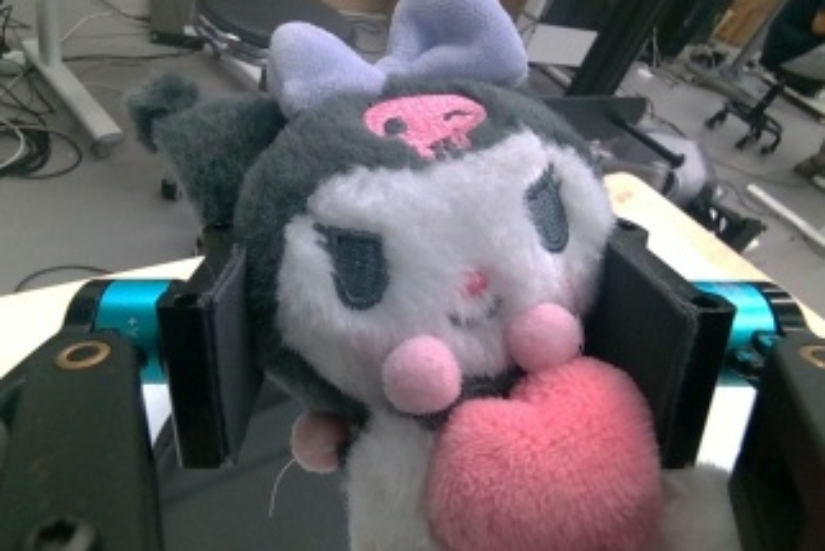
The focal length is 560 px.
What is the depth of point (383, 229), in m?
0.082
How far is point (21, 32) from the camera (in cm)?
158.0
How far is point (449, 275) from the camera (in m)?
0.081
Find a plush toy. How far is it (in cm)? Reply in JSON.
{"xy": [400, 183], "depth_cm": 8.3}
